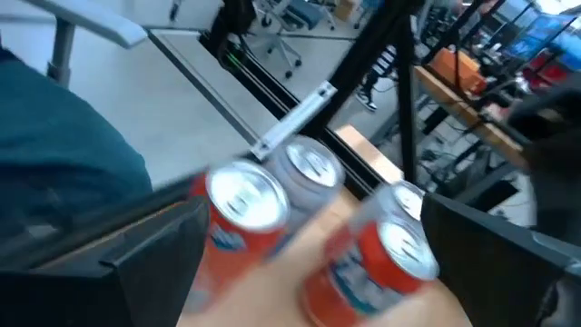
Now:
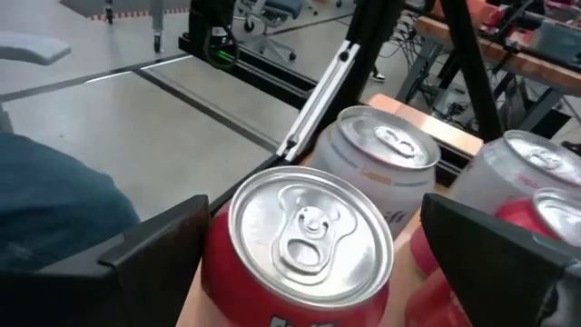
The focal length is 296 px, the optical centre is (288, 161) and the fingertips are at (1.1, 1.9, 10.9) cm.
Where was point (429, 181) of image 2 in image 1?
[326, 193]
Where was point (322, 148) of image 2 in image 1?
[274, 158]
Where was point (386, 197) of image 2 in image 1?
[298, 195]
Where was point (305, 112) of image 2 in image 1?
[280, 126]
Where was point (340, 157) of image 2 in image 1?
[282, 166]
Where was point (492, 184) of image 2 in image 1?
[376, 210]
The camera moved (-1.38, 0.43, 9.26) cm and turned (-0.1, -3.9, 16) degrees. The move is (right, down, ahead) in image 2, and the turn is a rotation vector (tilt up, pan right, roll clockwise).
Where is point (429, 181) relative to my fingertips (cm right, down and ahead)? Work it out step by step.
Match in image 1: (326, 193)
Lens distortion: small
Without the rotation = (326, 193) rotated by (0.1, 3.9, -16) degrees = (354, 178)
Shift in x = 354 - 429 = -75 px
Pixels from centre = 354 - 288 = 66 px
Depth = (focal length · move right - pixels from centre · move ahead) / shift = (296 · (-1.38) - 66 · 9.26) / (-75) = (-408.48 - 611.16) / (-75) = -1019.64 / (-75) = 13.6 cm
Right of the camera = (x - centre x) · depth / focal length = (429 - 288) · 13.6 / 296 = 6.5 cm
Down from the camera = (y - centre y) · depth / focal length = (181 - 161) · 13.6 / 296 = 0.9 cm
Offset = (right, down, depth) - fingertips = (6.5, 0.9, 13.6) - (1.1, 1.9, 10.9) = (5.4, -1.0, 2.7) cm
Would closing now pinch that exact spot? no
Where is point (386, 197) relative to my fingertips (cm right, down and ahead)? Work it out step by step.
Match in image 1: (298, 195)
Lens distortion: small
Without the rotation = (298, 195) rotated by (0.1, 3.9, -16) degrees = (327, 188)
Shift in x = 327 - 386 = -59 px
Pixels from centre = 327 - 288 = 39 px
Depth = (focal length · move right - pixels from centre · move ahead) / shift = (296 · (-1.38) - 39 · 9.26) / (-59) = (-408.48 - 361.14) / (-59) = -769.62 / (-59) = 13.0 cm
Right of the camera = (x - centre x) · depth / focal length = (386 - 288) · 13.0 / 296 = 4.3 cm
Down from the camera = (y - centre y) · depth / focal length = (197 - 161) · 13.0 / 296 = 1.6 cm
Offset = (right, down, depth) - fingertips = (4.3, 1.6, 13.0) - (1.1, 1.9, 10.9) = (3.2, -0.3, 2.1) cm
Would closing now pinch that exact spot? no
